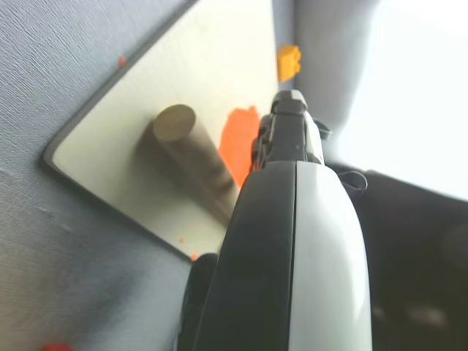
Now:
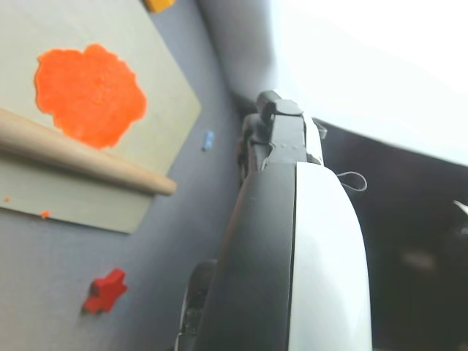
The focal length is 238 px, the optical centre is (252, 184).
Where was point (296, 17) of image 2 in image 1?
[382, 88]
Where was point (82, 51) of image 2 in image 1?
[247, 110]
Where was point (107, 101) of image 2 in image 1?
[247, 151]
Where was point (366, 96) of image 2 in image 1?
[429, 152]
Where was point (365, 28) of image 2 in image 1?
[442, 99]
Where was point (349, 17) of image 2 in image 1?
[429, 90]
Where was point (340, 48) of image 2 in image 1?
[415, 113]
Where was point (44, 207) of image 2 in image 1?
[196, 249]
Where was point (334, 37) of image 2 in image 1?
[412, 104]
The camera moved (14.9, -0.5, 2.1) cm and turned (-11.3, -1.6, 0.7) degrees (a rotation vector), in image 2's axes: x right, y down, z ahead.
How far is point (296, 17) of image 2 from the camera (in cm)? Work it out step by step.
Match in image 1: (382, 88)
Lens distortion: small
Without the rotation = (382, 88) rotated by (11.3, 1.6, -0.7) degrees = (404, 24)
Shift in x = 404 - 296 = 108 px
Pixels from centre = 404 - 252 = 152 px
Depth = (focal length · move right - pixels from centre · move ahead) / shift = (238 · 14.9 - 152 · 2.1) / 108 = (3546.2 - 319.2) / 108 = 3227 / 108 = 29.9 cm
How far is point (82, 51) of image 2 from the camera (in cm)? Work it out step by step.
Match in image 1: (247, 110)
Lens distortion: too large to triangulate
Depth by eye ≈ 20.2 cm
